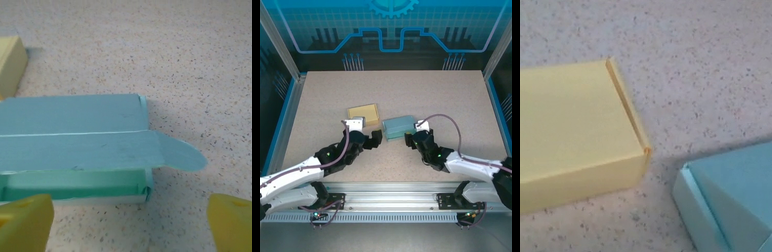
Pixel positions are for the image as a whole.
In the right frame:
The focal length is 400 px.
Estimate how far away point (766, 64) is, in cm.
45.6
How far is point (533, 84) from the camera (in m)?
0.303
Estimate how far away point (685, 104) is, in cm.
38.8
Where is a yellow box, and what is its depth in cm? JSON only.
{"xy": [522, 139], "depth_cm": 27.3}
